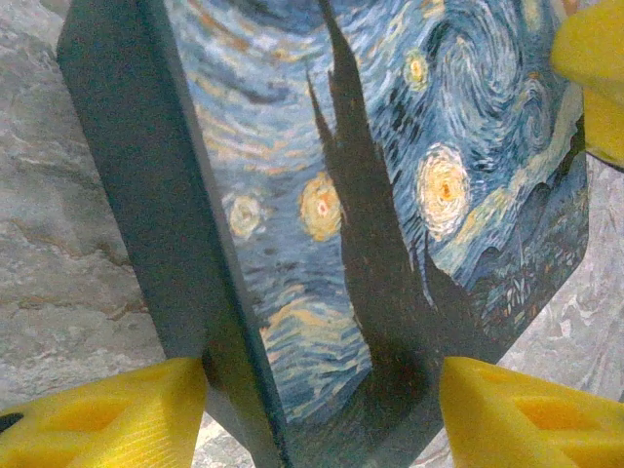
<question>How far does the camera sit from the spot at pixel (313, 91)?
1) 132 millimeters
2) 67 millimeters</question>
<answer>2</answer>
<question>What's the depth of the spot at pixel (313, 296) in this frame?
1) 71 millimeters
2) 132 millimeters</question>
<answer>1</answer>
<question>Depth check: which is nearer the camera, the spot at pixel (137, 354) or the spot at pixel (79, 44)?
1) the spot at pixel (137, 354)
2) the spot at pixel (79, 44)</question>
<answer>2</answer>
